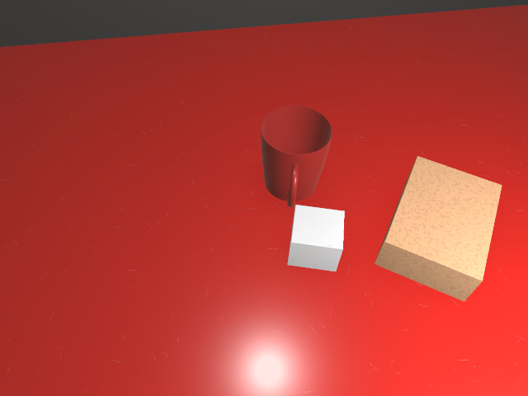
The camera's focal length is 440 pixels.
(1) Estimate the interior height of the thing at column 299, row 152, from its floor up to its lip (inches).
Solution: 4.3 inches
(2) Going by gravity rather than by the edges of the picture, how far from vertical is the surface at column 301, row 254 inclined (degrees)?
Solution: 0 degrees
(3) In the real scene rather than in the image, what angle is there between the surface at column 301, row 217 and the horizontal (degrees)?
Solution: 0 degrees
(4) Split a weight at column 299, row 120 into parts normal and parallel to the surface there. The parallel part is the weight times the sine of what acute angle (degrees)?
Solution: 87 degrees
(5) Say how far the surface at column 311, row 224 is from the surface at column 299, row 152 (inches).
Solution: 6.6 inches
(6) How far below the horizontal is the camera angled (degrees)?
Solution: 52 degrees
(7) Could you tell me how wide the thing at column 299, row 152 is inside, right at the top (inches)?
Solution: 3.8 inches
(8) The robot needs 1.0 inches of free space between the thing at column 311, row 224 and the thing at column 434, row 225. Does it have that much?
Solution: Yes
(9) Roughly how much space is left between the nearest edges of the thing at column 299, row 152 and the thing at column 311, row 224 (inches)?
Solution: 0.3 inches
